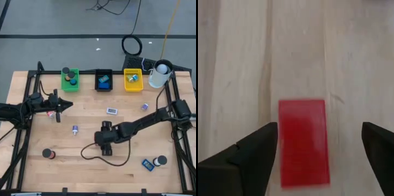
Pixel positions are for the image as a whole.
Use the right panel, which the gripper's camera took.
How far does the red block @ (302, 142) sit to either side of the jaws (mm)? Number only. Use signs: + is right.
-10

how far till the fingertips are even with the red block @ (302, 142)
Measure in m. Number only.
0.006

